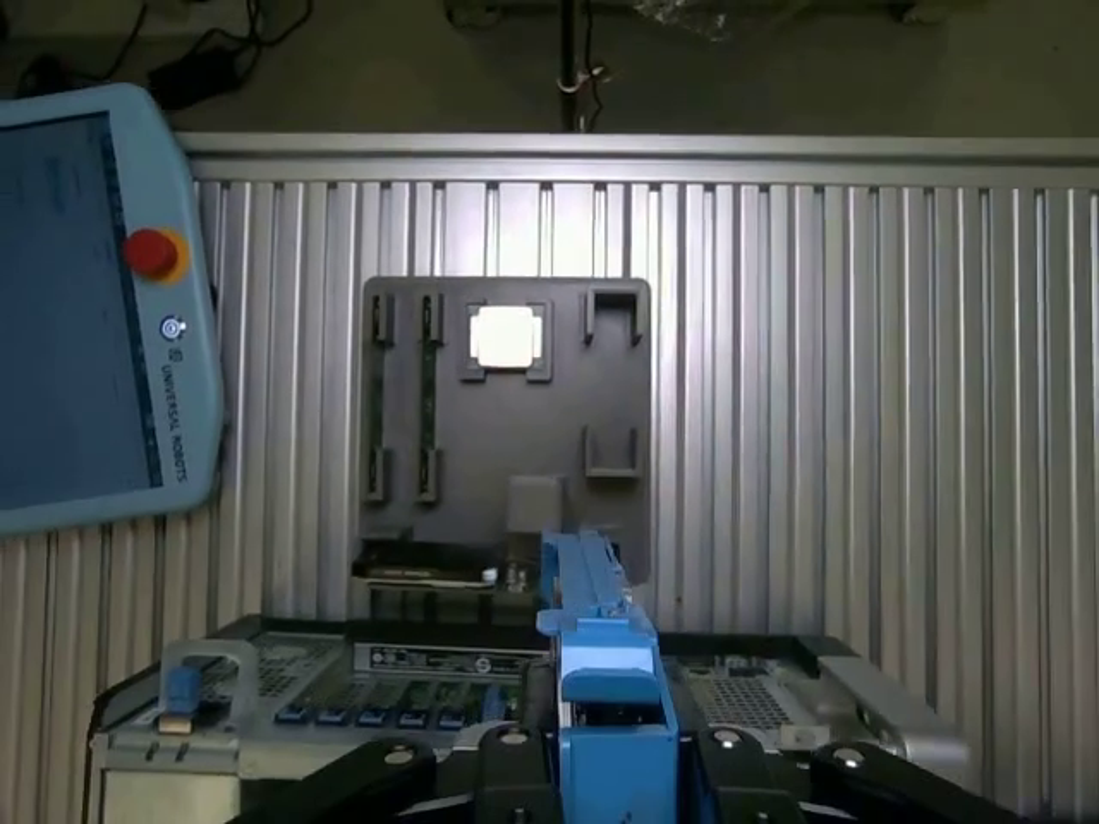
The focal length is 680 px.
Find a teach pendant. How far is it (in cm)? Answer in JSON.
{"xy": [86, 309], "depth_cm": 46.0}
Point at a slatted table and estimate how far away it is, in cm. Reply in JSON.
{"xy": [859, 380], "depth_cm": 48.2}
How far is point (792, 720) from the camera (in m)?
0.356
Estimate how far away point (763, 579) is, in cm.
47.9
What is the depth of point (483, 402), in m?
0.479
